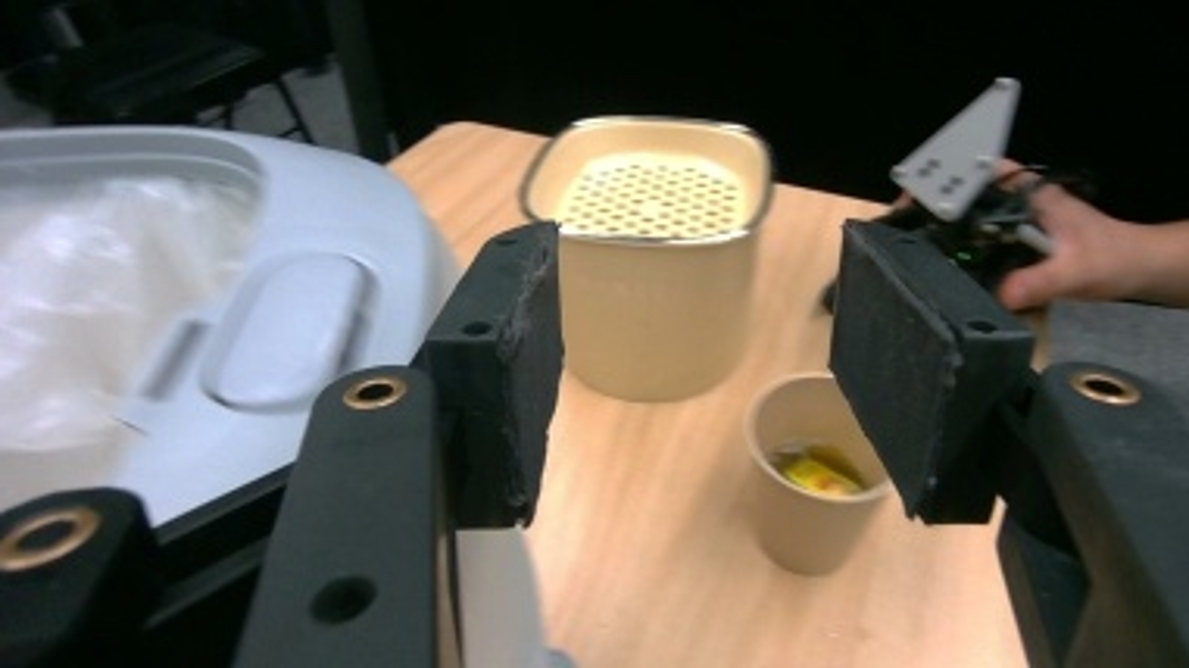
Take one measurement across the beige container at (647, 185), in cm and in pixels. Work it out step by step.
True size ≈ 18.3 cm
Opposite edges: (637, 401), (650, 120)
Size in the image = sqrt((650 - 637)^2 + (401 - 120)^2) = 281 px
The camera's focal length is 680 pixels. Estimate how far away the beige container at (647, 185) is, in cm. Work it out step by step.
Depth = focal length * true size / size in the image = 680 * 18.3 / 281 = 44.3 cm
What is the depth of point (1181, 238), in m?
0.416
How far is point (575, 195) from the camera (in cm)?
41.9
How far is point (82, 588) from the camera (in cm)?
5.1
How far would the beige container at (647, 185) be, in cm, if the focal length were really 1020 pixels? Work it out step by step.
Depth = focal length * true size / size in the image = 1020 * 18.3 / 281 = 66.4 cm
